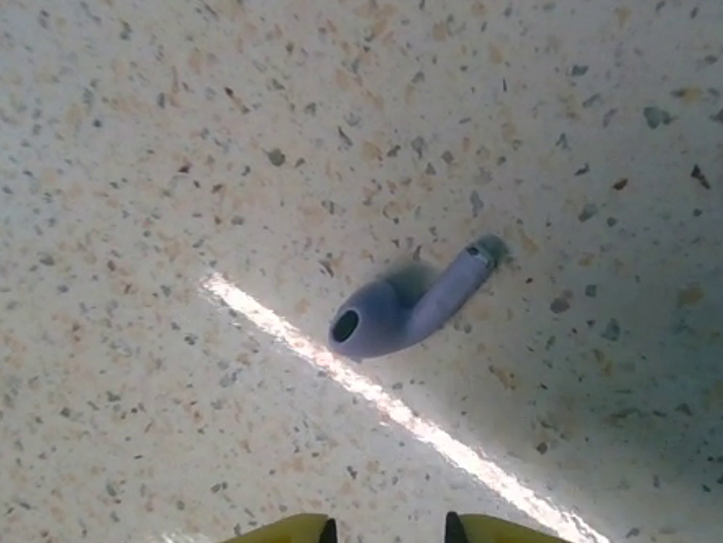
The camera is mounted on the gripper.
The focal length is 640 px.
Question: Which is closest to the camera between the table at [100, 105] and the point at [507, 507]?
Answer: The point at [507, 507]

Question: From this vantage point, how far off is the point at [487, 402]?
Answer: 0.120 m

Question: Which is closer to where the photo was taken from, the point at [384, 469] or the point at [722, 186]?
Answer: The point at [722, 186]

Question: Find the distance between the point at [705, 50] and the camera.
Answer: 0.099 m

